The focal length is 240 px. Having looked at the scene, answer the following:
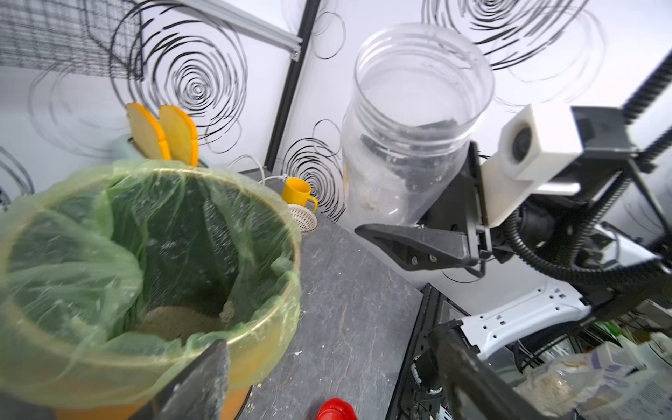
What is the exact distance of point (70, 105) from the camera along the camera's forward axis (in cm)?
43.0

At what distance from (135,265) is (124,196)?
88 mm

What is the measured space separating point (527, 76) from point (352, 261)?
0.599m

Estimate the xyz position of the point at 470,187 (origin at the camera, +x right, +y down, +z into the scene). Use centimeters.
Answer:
(11.0, -1.9, 18.9)

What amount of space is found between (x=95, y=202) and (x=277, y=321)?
7.77 inches

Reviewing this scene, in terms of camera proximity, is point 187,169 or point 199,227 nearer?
point 187,169

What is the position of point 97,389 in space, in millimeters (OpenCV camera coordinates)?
(-134, 94, 133)

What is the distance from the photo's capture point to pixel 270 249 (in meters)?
0.308

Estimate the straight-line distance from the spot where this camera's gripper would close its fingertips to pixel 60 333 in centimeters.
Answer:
16.0

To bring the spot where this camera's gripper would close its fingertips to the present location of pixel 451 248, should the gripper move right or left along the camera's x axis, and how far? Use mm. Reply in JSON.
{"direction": "right", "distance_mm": 86}

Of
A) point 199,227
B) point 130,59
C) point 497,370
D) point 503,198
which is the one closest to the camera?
point 503,198

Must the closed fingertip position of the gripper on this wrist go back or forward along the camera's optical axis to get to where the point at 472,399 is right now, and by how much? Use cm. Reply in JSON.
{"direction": "back", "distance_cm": 2.3}

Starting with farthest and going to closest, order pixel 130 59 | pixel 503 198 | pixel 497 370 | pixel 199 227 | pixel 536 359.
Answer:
pixel 536 359 → pixel 497 370 → pixel 130 59 → pixel 199 227 → pixel 503 198

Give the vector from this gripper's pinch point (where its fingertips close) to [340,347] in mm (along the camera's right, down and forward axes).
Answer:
(14, 214, 396)

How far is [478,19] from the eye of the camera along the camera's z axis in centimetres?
54.0

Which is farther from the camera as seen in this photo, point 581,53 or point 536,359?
point 536,359

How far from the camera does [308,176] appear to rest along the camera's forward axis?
0.908 m

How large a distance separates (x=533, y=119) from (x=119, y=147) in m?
0.605

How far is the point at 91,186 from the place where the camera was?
218 millimetres

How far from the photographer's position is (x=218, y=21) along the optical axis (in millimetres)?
546

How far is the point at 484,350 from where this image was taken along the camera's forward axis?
40.9cm

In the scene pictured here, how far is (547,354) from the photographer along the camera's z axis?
0.679 meters

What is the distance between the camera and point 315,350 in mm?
465

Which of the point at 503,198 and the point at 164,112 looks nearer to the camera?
the point at 503,198

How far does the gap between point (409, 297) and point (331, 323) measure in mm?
284

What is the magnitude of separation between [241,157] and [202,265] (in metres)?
0.544

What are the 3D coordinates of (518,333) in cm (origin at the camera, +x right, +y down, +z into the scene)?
(31.8, 19.4, 40.4)
